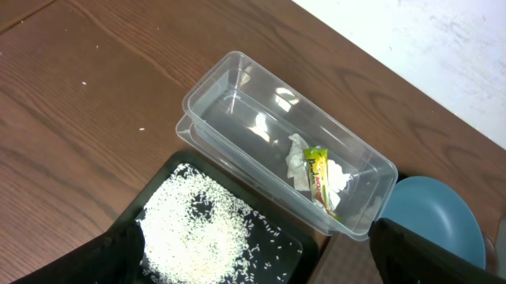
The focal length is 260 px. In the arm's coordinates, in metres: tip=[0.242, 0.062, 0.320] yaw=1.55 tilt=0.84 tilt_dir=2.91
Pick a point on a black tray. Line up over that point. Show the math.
Black tray: at (296, 263)
Where the gripper would land: (203, 237)
Offset right in the picture ≈ 0.148 m
Offset up in the picture ≈ -0.038 m
Picture right, in the arm's axes = (cos(yaw), sin(yaw)) = (cos(1.55), sin(1.55)) = (0.021, 1.000)
Picture up, in the arm's axes = (-sin(yaw), cos(yaw)) = (-1.000, 0.021)
Move = offset right × picture right + offset up × picture up = 0.148 × (0.021, 1.000) + (-0.038) × (-1.000, 0.021) = (0.041, 0.147) m
Goal = tip + move = (0.242, 0.062) + (0.041, 0.147) = (0.283, 0.209) m
Distance to move = √(0.041² + 0.147²) = 0.153 m
Already lined up (within 0.02 m)? 0.153 ≥ 0.02, so no
